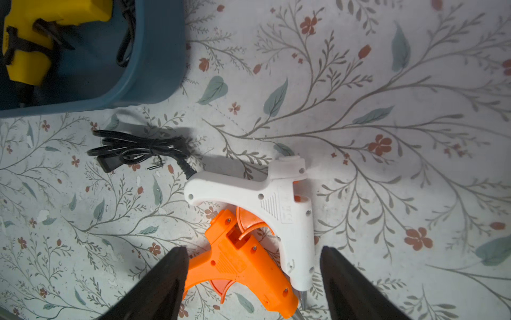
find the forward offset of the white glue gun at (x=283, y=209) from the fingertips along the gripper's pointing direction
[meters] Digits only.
0.05
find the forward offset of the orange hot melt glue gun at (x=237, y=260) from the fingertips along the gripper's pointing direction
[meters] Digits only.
0.04
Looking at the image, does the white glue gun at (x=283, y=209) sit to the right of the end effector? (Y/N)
Y.
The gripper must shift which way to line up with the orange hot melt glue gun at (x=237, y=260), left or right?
left
